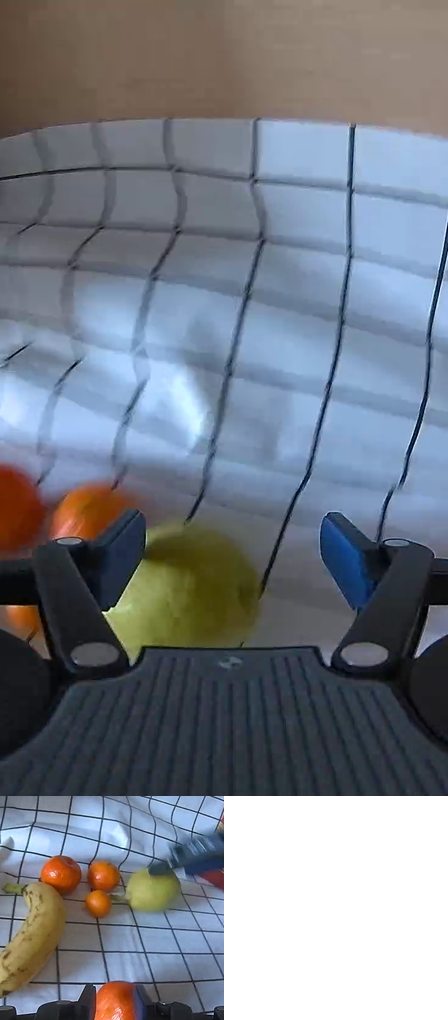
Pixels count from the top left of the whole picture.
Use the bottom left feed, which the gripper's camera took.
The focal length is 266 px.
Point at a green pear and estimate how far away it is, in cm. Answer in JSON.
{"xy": [152, 894], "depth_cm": 30.6}
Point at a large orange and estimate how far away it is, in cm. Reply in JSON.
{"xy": [60, 873], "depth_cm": 28.9}
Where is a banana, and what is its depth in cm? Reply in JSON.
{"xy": [28, 940], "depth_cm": 21.2}
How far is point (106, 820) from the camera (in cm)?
35.4
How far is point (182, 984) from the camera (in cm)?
26.6
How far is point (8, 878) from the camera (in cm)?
30.8
